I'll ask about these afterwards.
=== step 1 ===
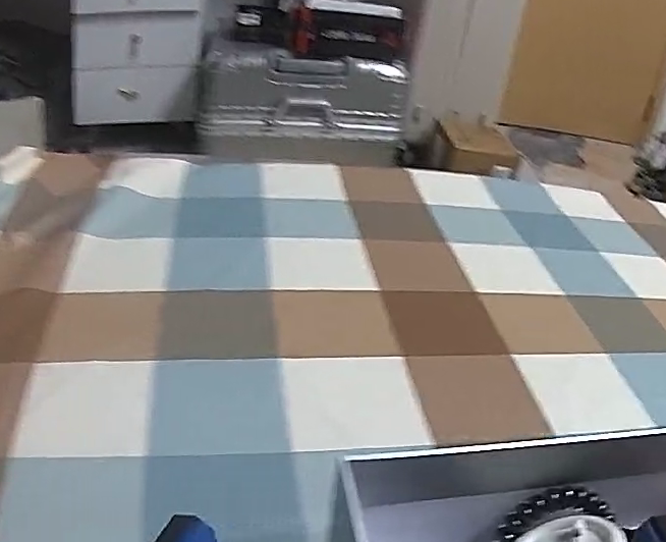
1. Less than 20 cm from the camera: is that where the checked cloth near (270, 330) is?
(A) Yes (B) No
B
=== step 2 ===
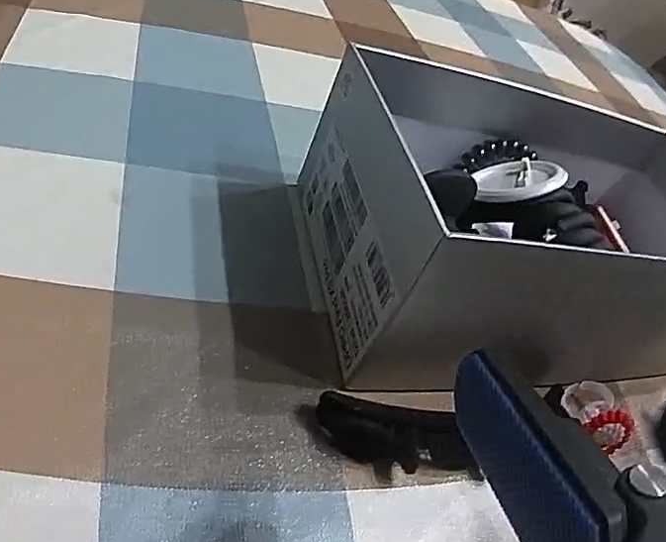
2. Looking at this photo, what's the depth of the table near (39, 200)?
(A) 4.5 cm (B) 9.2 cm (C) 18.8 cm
C
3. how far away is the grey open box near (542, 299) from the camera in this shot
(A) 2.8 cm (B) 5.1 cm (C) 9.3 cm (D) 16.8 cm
D
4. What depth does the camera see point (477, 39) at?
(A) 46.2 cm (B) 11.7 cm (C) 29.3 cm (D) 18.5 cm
A
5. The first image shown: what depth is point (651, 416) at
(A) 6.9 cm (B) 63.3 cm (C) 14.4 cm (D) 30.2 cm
D
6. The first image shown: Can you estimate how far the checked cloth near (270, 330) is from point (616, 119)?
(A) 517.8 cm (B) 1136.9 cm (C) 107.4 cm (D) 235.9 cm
D
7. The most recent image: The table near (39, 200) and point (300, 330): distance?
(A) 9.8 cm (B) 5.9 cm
A
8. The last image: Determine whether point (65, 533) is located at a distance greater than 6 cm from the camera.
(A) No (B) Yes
B
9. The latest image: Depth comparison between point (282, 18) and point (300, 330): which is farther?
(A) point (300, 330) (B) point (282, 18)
B
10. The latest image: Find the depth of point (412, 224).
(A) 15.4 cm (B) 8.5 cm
A
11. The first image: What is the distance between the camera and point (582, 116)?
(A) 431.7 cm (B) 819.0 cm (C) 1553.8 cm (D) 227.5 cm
D
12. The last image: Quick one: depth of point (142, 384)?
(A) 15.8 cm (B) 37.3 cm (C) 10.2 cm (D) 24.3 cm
A
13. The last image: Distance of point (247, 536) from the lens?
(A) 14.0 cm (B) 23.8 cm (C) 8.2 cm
A
